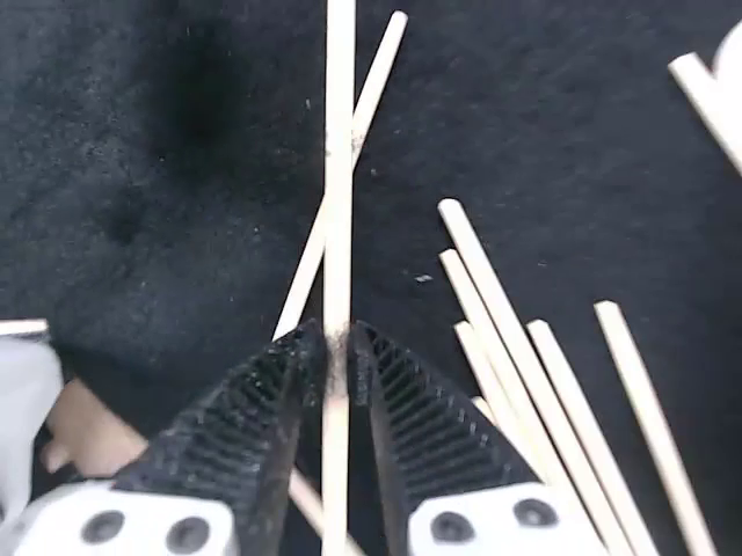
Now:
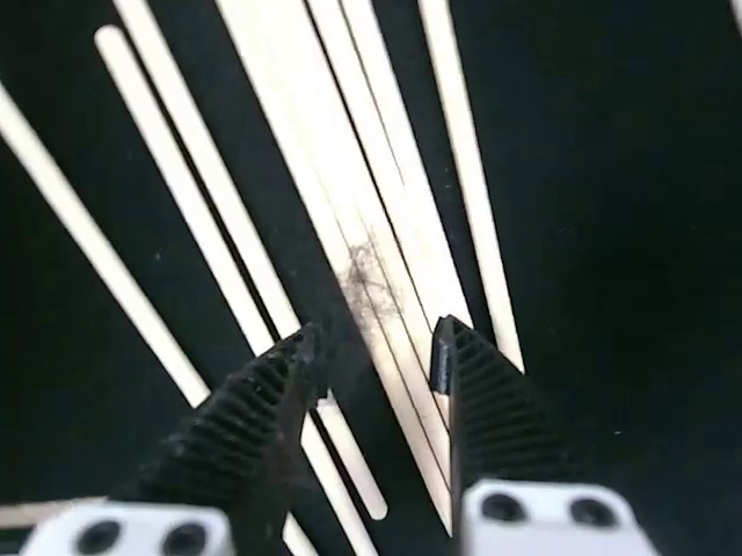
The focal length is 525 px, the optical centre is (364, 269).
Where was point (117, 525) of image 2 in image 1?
on the gripper
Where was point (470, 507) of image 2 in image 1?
on the gripper
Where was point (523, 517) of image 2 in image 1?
on the gripper
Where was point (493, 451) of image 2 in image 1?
on the gripper
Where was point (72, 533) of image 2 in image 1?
on the gripper
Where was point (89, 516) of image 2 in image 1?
on the gripper
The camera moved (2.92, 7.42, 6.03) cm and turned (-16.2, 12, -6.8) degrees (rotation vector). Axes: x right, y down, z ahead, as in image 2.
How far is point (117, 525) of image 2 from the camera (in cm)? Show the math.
In image 1: it moves with the camera, so can't triangulate
Depth by eye ≈ 7.2 cm
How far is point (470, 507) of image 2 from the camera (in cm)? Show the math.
In image 1: it moves with the camera, so can't triangulate
Depth by eye ≈ 7.5 cm
